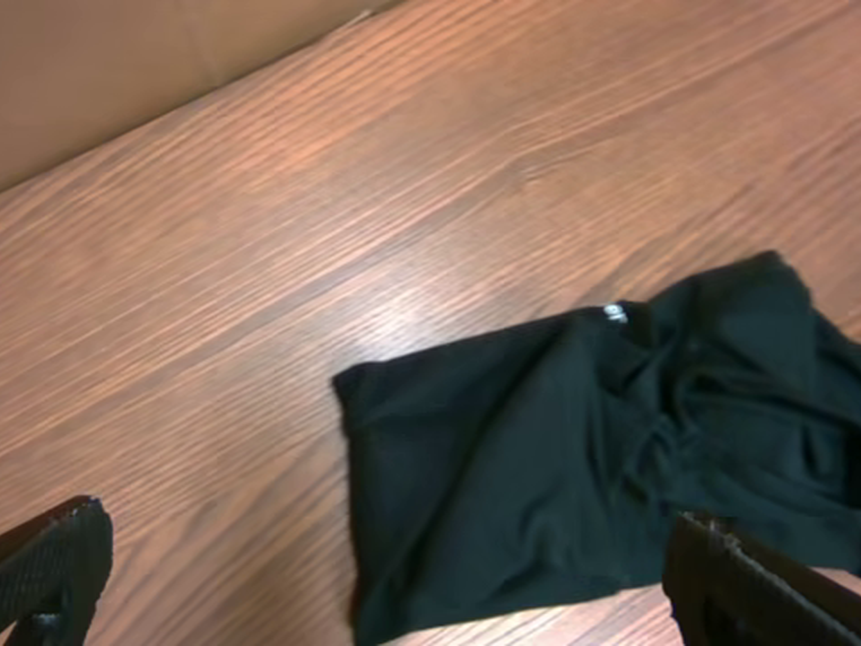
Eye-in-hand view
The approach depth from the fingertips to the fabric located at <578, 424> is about 22.5 cm.
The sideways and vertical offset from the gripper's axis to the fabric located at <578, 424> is 11.6 cm to the right and 14.2 cm down.
